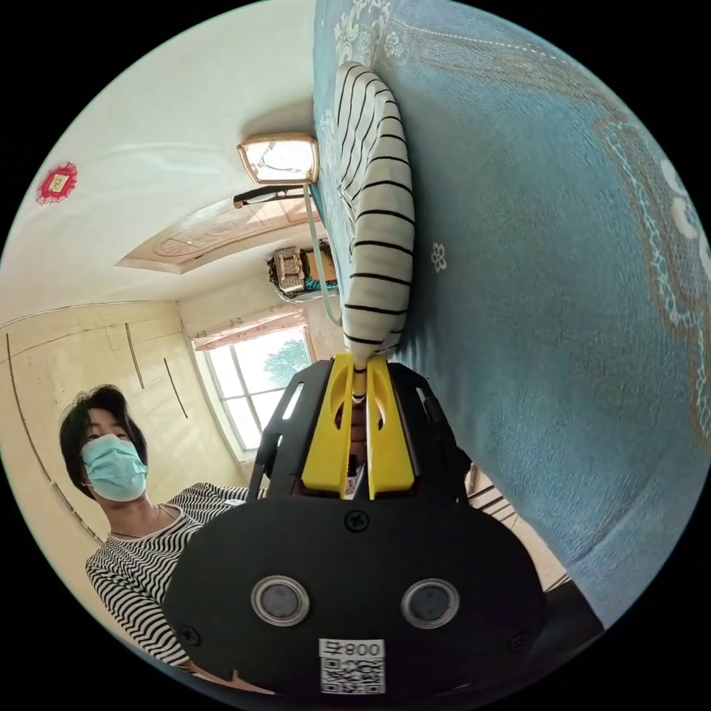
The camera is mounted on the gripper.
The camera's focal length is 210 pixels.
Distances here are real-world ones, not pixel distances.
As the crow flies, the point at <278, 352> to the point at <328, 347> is 100 cm.
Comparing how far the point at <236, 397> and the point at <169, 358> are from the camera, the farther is the point at <236, 397>.
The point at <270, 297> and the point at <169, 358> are 222 cm apart.
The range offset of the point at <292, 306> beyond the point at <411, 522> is 341 cm.
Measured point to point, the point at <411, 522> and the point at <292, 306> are 372 cm apart.
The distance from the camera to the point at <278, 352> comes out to 386 cm.
